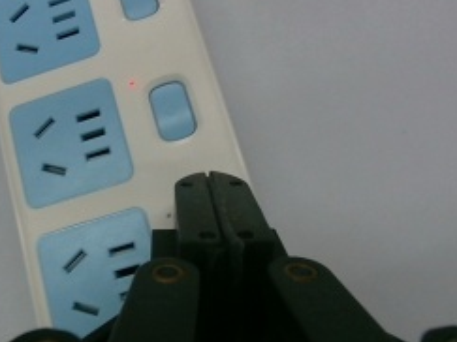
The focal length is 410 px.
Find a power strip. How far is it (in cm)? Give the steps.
Position in the image: (59, 141)
Edges: (4, 153), (225, 108)
Size in pixels = √((225 - 4)² + (153 - 108)²) = 226 px
Real size ≈ 7.0 cm
Distance = focal length · real size / size in pixels = 410 · 7.0 / 226 = 12.7 cm
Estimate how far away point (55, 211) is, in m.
0.12
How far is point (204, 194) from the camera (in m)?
0.09
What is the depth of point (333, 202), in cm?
13.9
